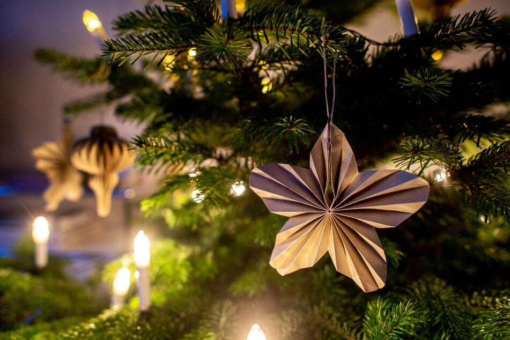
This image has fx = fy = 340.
Looking at the ornament hanging loop, how wide is it?

9mm.

Ignore everything else; how wide is the white candle shaft at (143, 288)?

15mm.

The ornament hanging loop: how long?

73mm.

